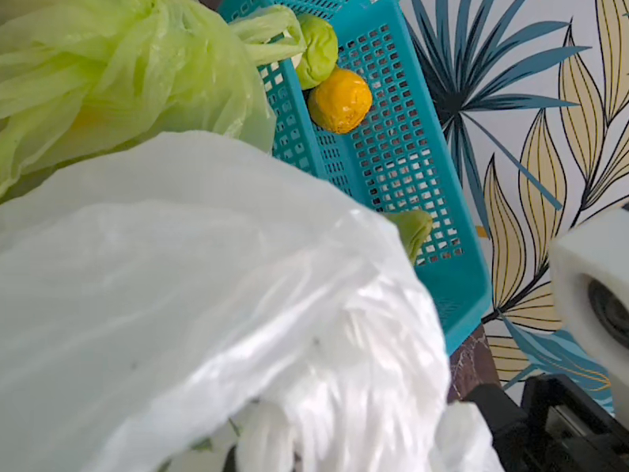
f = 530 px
- What's the depth to pixel column 513, row 356? Measure in meters.
= 0.860
- What's the depth to pixel column 69, row 31? Measure in meters.
= 0.228
- What's the depth to pixel column 540, row 13? Measure in meters.
= 0.777
- What's the depth to pixel column 560, row 455? Measure in meters.
= 0.177
- What's the depth to pixel column 6, row 149? Measure in meters.
= 0.211
- What's the depth to pixel column 289, row 104? Measure in meters.
= 0.391
- How far does pixel column 247, row 406 lie from the point of view of this shot? Measure in meters.
= 0.098
- Say how far pixel column 289, row 104 is from pixel column 540, row 13. Measure in meters.
= 0.558
